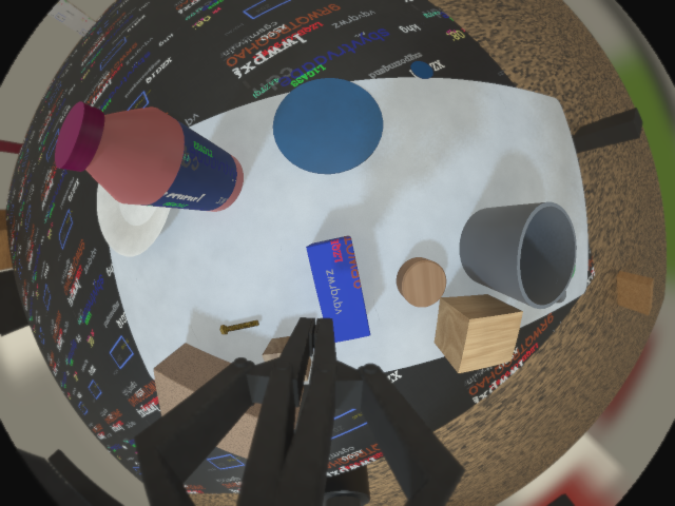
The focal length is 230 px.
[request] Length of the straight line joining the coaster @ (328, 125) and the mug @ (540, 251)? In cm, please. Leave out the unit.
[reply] 22.5
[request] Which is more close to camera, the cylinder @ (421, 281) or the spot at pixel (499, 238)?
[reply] spot at pixel (499, 238)
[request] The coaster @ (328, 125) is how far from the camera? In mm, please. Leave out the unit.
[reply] 183
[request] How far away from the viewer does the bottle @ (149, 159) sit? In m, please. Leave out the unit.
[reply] 0.081
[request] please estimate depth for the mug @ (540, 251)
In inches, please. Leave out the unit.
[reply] 6.2
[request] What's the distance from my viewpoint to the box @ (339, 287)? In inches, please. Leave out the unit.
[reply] 6.4
